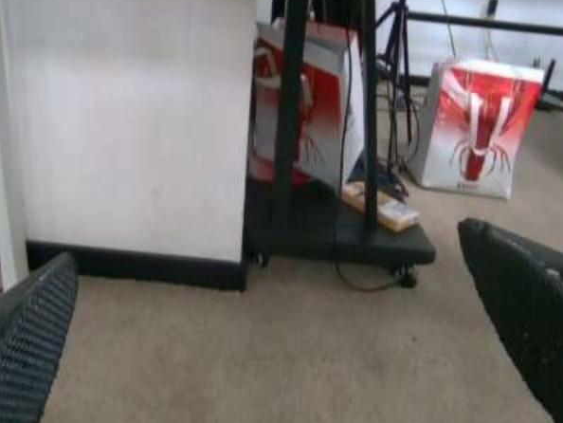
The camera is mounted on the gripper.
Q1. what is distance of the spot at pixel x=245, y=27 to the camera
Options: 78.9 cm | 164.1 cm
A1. 78.9 cm

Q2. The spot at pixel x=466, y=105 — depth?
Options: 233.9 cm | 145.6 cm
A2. 145.6 cm

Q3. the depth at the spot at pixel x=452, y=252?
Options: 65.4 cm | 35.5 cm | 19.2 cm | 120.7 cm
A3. 120.7 cm

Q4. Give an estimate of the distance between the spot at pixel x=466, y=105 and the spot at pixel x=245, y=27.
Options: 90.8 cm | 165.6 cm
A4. 90.8 cm

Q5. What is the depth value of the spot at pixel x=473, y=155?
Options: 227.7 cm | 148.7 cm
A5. 148.7 cm

